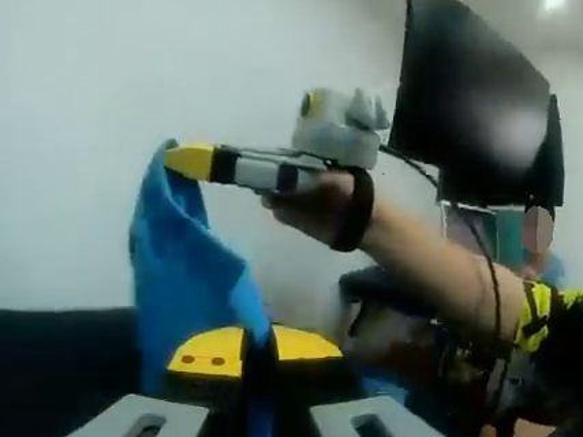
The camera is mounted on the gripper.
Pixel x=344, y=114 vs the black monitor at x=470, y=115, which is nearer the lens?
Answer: pixel x=344, y=114
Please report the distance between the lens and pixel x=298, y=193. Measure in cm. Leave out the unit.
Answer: 22.0
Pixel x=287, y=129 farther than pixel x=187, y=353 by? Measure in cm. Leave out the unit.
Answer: 81.6
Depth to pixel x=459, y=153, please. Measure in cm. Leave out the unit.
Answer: 48.8
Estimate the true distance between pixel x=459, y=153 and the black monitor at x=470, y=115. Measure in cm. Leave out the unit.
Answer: 8.3
